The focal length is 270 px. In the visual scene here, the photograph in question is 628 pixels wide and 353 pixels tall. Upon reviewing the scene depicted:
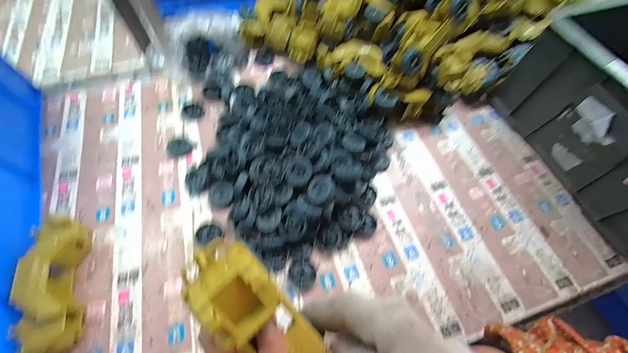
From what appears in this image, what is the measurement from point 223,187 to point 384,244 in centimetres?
26.1

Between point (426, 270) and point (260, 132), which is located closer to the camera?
point (426, 270)

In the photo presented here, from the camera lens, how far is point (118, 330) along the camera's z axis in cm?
34.3

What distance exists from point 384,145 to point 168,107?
1.325 feet

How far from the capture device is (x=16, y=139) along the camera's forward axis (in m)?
0.422

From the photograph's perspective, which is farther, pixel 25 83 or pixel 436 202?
pixel 25 83

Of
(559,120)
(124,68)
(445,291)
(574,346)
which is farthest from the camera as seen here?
(124,68)

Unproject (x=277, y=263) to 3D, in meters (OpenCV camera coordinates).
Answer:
(-0.051, 0.121, 0.382)

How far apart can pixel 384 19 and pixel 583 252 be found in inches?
19.63

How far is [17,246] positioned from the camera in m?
0.369

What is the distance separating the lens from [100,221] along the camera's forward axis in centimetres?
40.8

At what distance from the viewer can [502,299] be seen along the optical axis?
1.248 ft

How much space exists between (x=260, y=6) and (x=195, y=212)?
443mm

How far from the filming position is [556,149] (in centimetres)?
45.6

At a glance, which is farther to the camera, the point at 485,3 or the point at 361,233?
the point at 485,3

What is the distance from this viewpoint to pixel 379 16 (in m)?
0.499

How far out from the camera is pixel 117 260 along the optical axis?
383 mm

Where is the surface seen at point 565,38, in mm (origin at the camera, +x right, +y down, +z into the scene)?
(360, -197, 393)

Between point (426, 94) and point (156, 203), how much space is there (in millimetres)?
479

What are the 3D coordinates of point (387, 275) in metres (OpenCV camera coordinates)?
(0.105, 0.141, 0.391)

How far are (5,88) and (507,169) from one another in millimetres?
851

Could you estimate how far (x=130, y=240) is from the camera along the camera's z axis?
0.394 metres

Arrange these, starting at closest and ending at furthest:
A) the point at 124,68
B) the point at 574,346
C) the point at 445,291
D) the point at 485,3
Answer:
the point at 574,346 < the point at 445,291 < the point at 485,3 < the point at 124,68
